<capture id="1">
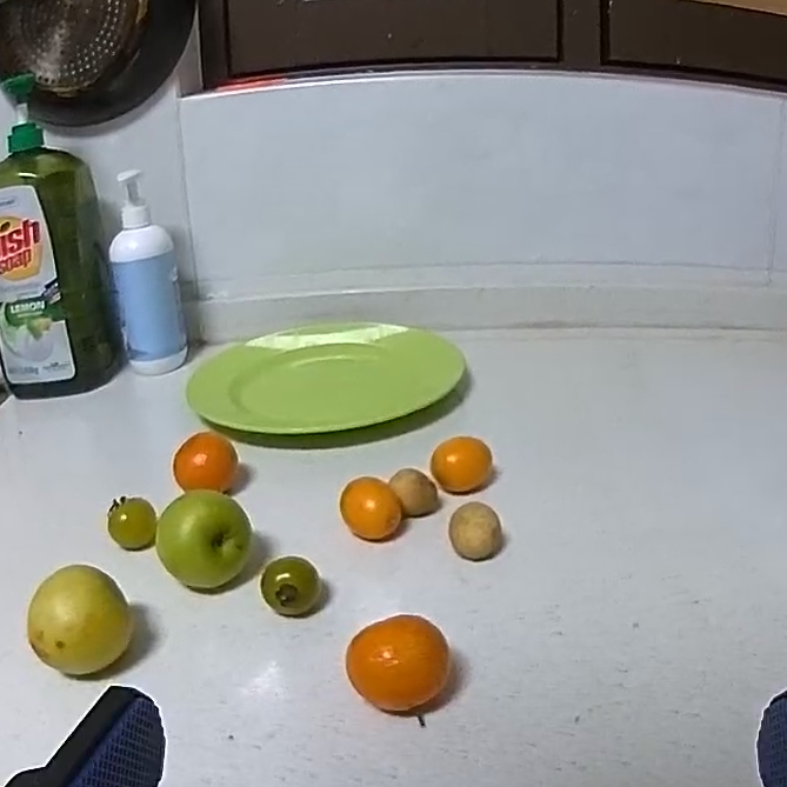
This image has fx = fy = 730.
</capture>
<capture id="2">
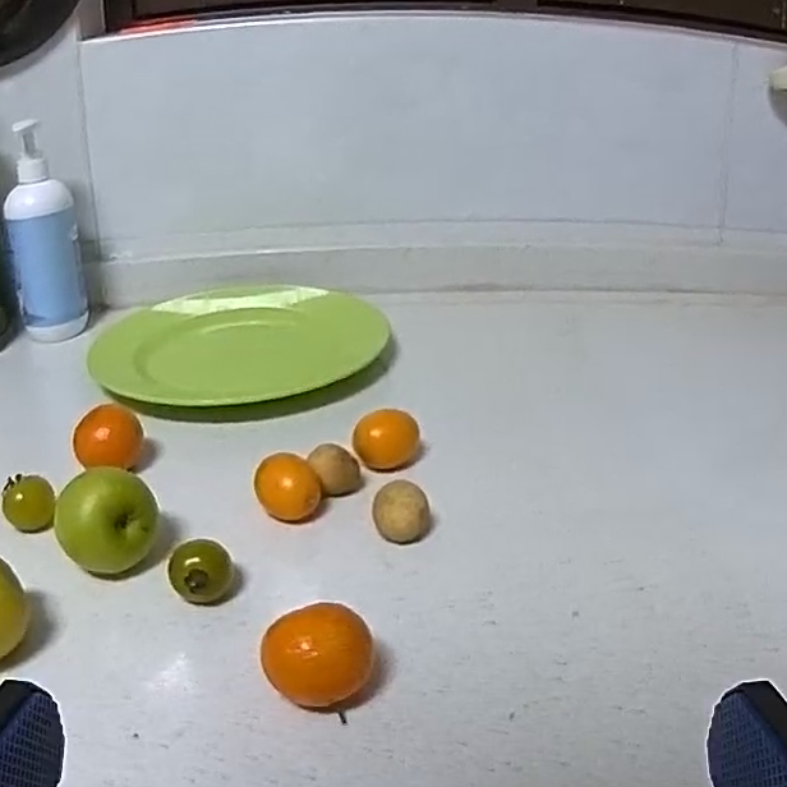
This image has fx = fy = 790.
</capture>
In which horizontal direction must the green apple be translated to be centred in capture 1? Right.
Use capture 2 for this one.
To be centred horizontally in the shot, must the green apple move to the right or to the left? Right.
